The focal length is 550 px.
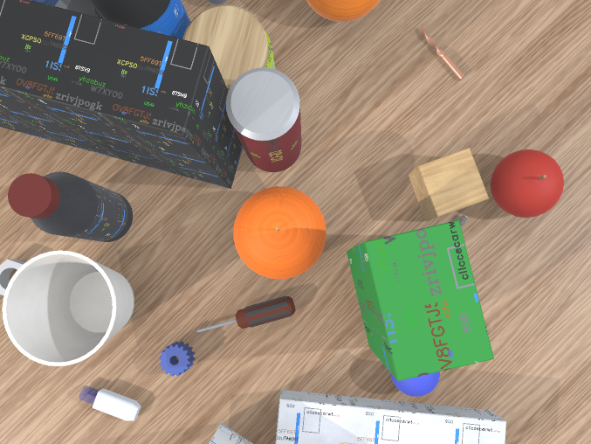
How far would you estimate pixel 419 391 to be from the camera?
1.520ft

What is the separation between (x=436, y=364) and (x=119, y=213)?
29.6 cm

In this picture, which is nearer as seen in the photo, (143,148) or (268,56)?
(143,148)

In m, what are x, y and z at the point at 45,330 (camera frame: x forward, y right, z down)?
(0.462, -0.211, 0.092)

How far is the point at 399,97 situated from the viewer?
20.68 inches

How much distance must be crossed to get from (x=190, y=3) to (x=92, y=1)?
16.1 centimetres

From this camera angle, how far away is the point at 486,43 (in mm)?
528

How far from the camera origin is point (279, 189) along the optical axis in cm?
46.4

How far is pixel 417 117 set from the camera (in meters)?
0.523

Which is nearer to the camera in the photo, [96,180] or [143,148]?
[143,148]

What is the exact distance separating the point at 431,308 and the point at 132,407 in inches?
11.66

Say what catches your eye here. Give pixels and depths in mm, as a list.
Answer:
- bottle (71, 206): 401 mm
- screwdriver (260, 314): 491 mm

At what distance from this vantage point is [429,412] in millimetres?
468

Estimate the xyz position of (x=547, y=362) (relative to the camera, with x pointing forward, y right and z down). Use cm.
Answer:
(50.0, 23.1, 12.8)

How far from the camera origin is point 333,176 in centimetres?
52.0

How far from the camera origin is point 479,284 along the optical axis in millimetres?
508

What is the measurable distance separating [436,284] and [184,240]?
257 mm
